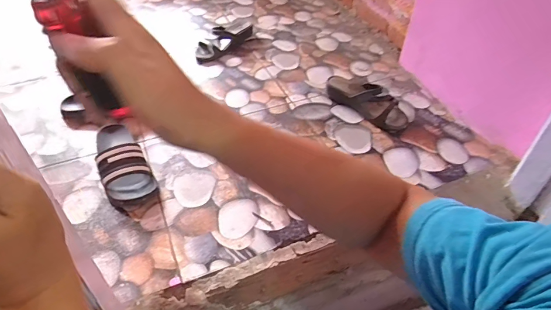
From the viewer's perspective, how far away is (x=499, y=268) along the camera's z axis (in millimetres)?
290

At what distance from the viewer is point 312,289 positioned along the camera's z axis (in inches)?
28.64

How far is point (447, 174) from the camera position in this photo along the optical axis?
842mm

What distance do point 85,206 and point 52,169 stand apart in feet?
0.537

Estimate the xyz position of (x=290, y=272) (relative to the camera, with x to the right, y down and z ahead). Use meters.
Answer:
(0.028, 0.218, 0.705)

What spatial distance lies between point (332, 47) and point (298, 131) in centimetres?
44.1

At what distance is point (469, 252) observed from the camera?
0.315 metres

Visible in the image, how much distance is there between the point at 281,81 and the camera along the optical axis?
3.658ft

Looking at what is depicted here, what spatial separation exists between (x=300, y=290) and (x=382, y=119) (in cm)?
46.0

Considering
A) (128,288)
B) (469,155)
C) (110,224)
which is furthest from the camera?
(469,155)

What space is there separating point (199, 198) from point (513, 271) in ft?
2.016

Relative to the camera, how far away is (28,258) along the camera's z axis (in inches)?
9.62

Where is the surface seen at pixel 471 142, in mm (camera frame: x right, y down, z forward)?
(466, -30, 907)

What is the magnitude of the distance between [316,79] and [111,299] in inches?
31.67

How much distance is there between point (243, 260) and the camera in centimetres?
70.1

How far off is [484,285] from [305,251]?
0.445 metres

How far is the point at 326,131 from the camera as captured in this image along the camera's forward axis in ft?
3.102

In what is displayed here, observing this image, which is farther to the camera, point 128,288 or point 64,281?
point 128,288

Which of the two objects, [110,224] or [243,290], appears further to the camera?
[110,224]

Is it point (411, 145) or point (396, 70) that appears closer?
point (411, 145)

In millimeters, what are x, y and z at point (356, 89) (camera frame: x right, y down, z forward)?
(216, -174, 1020)

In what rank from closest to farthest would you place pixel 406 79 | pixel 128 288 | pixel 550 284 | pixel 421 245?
pixel 550 284
pixel 421 245
pixel 128 288
pixel 406 79

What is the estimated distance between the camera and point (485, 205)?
83.1cm
